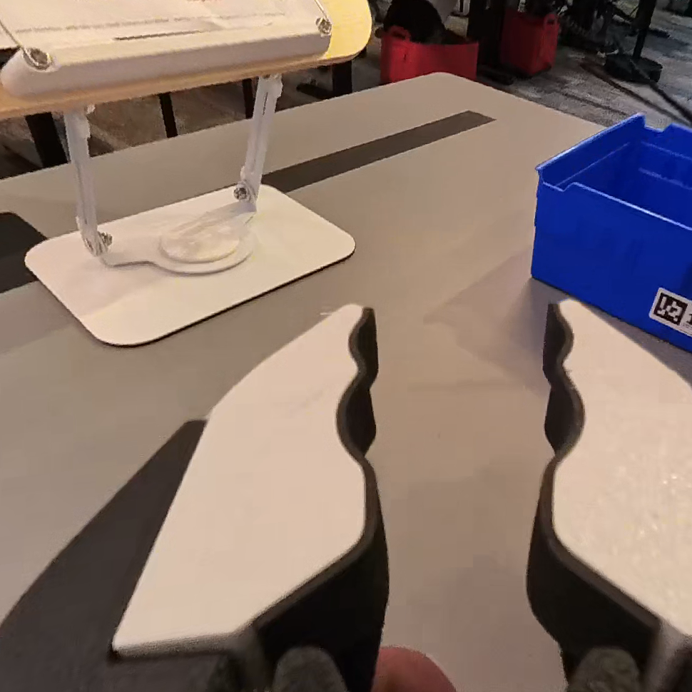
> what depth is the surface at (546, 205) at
44.4 centimetres.
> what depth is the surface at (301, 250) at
52.8 centimetres.
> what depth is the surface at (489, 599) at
28.1 centimetres.
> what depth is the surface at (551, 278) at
48.3 centimetres.
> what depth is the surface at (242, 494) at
8.3 centimetres.
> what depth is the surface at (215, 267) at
50.1 centimetres.
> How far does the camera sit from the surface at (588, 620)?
6.4 centimetres.
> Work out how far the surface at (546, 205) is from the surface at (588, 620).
43.0 centimetres.
